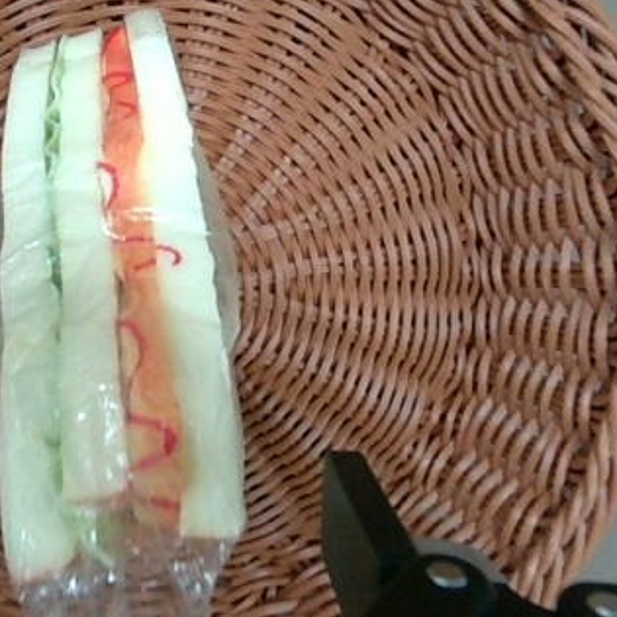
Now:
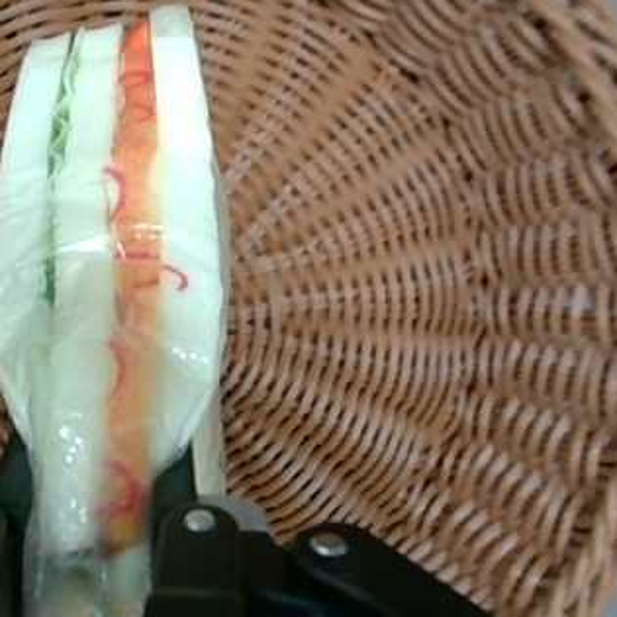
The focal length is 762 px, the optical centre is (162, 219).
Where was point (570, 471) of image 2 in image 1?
[565, 417]
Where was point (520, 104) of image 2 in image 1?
[503, 71]
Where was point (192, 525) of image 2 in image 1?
on the gripper
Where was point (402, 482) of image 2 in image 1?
[407, 438]
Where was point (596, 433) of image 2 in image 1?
[587, 380]
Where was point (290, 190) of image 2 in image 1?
[289, 162]
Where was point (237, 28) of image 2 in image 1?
[234, 11]
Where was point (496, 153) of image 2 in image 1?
[484, 119]
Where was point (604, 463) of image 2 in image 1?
[595, 407]
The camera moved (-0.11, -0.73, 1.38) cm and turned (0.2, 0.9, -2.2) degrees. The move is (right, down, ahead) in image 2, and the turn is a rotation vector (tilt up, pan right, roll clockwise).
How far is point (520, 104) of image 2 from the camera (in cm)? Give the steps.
Same point in image 1: (503, 71)
Lens distortion: small
Corrected for the turn = (503, 71) rotated by (-0.2, -0.9, 2.2) degrees = (494, 88)
Disparity in x = 494 - 520 = -26 px
Pixels from centre = 494 - 162 = 332 px
Depth = (focal length * move right - pixels from centre * move ahead) / disparity = (762 * (-0.11) - 332 * 1.38) / (-26) = (-83.82 - 458.16) / (-26) = -541.98 / (-26) = 20.8 cm
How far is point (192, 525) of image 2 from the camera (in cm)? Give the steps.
Same point in image 1: it moves with the camera, so can't triangulate
Depth by eye ~ 11.5 cm
